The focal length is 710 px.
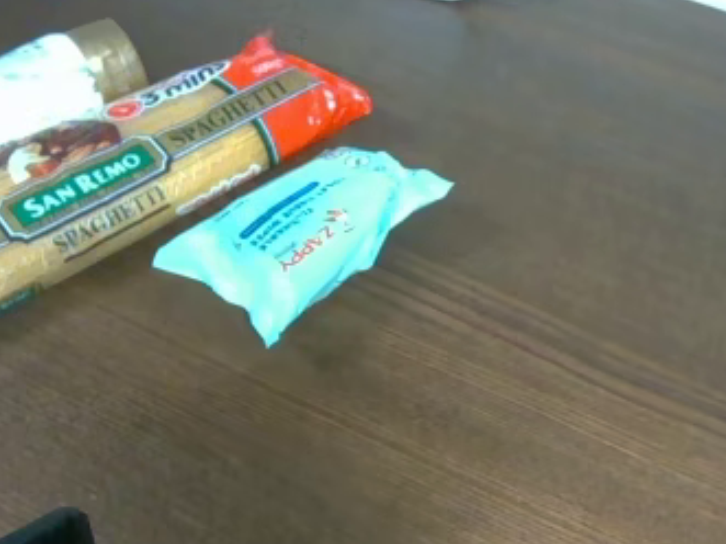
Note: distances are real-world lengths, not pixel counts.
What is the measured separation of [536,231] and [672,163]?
12.1 cm

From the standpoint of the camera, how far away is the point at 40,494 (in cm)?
28.4

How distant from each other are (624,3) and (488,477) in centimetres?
44.8

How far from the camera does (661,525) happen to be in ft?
0.92

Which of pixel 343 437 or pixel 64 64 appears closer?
pixel 343 437

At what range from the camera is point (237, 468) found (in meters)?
0.29

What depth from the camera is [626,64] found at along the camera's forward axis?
0.51 meters

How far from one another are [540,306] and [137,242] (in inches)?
8.13

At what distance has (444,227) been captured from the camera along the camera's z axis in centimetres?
39.0

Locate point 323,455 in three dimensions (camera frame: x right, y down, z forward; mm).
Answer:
(-16, 76, 298)

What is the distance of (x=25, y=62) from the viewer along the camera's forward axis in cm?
38.9

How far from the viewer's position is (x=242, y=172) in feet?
1.25

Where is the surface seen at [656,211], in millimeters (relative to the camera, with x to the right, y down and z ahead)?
(175, -36, 407)

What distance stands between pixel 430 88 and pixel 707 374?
0.26 meters

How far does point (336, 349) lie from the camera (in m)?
0.33

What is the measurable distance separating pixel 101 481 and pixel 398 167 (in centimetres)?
19.5

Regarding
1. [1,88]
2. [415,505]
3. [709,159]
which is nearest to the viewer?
[415,505]

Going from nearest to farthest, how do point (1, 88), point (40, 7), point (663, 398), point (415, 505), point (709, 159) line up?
point (415, 505)
point (663, 398)
point (1, 88)
point (709, 159)
point (40, 7)

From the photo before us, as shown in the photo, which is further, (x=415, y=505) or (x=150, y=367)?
(x=150, y=367)

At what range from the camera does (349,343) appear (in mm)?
336

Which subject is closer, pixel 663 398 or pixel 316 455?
pixel 316 455

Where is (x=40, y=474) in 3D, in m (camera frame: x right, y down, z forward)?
(-0.125, 0.079, 0.290)

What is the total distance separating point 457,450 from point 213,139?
198 millimetres
